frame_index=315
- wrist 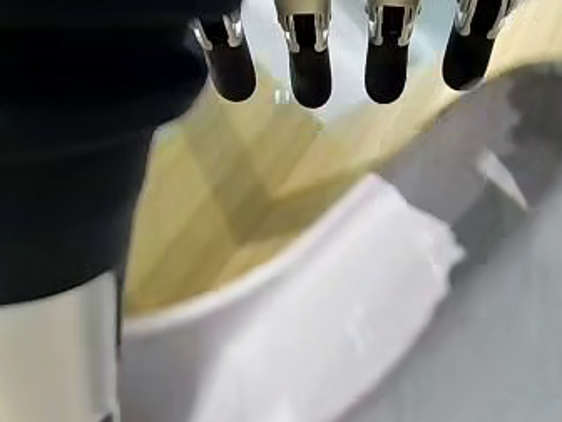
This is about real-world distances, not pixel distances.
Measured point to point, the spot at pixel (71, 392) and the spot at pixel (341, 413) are 4.7 cm apart.
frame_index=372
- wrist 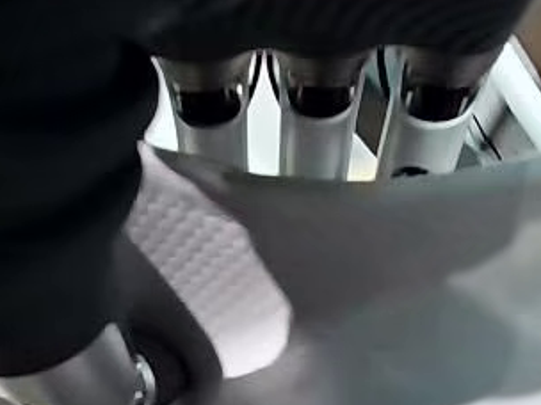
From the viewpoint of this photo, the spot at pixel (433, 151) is 13.2 cm away.
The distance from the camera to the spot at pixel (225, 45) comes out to 8.6 cm.
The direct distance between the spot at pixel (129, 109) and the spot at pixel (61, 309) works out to 2.8 cm.
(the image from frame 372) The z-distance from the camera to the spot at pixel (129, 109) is 6.3 cm.
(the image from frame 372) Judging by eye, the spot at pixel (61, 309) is 7.2 cm from the camera.
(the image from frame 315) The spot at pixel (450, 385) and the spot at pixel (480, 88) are 8.1 cm apart.
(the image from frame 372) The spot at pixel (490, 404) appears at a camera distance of 9.6 cm.
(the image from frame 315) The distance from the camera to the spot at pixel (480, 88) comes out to 13.5 cm.
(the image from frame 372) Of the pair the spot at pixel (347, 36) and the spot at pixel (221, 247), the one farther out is the spot at pixel (221, 247).
